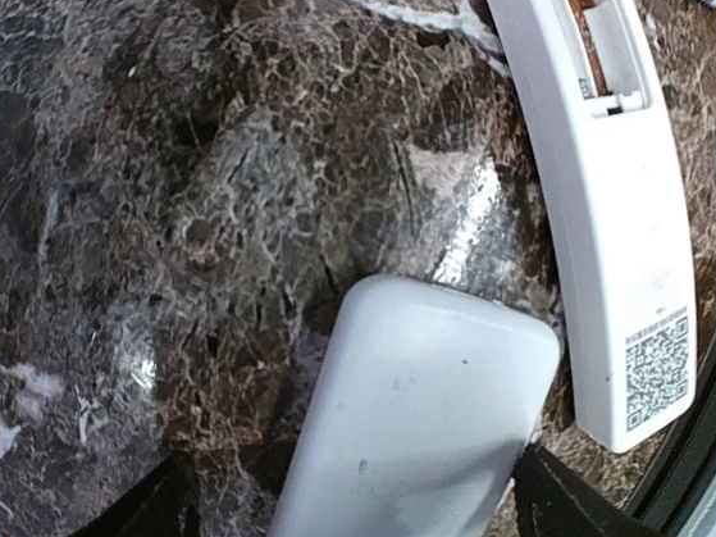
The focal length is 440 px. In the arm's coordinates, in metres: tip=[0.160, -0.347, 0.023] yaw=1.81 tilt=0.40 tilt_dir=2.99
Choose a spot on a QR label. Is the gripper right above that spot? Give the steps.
QR label: pixel (656, 349)
Where the gripper would land: (358, 475)
Gap right in the image ~ 0.076 m
Gap up in the image ~ 0.025 m
Image right, in the arm's axes = (cos(yaw), sin(yaw)) = (cos(1.81), sin(1.81)) = (-0.237, 0.972)
Image up, in the arm's axes = (-sin(yaw), cos(yaw)) = (-0.972, -0.237)
Move = gap right * image right + gap up * image up = 0.076 * (-0.237, 0.972) + 0.025 * (-0.972, -0.237) = (-0.042, 0.068) m
Target = tip + move = (0.160, -0.347) + (-0.042, 0.068) = (0.118, -0.279) m
Distance to move = sqrt((-0.042)**2 + 0.068**2) = 0.080 m
Lined up (within 0.02 m)? 0.080 >= 0.02, so no
